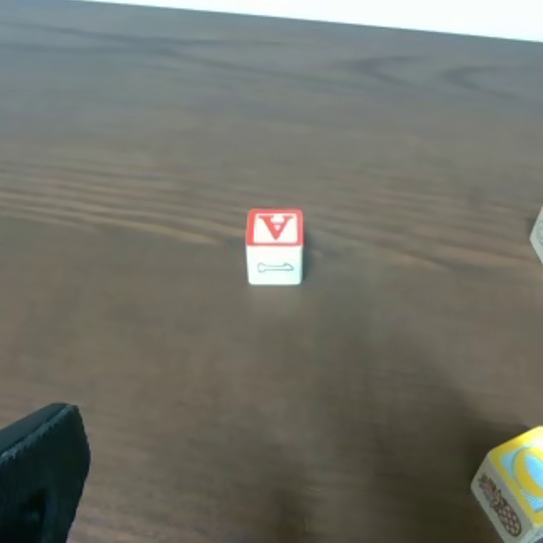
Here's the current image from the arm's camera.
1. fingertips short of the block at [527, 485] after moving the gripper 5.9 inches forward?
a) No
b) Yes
a)
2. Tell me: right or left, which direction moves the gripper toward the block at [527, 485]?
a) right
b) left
a)
